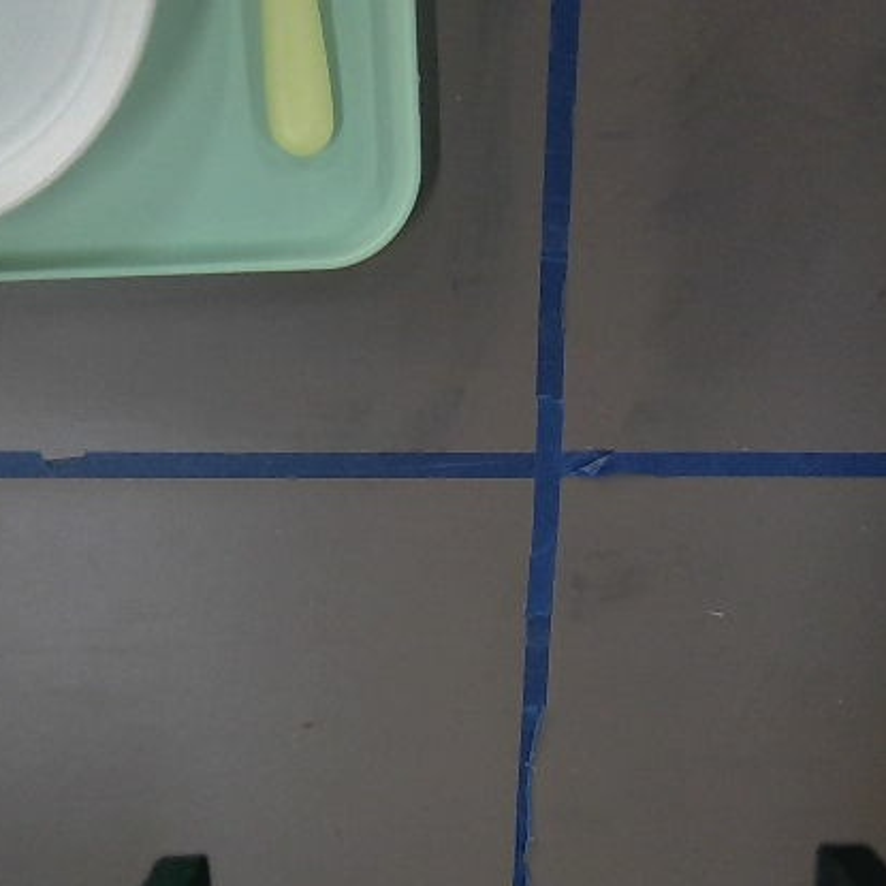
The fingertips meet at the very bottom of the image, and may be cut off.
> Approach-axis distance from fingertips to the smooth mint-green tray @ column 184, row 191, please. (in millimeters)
199 millimeters
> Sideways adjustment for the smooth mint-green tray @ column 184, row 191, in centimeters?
10.0 centimeters left
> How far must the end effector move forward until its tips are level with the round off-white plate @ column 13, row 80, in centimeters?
18.9 centimeters
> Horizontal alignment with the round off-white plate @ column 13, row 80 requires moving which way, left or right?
Left
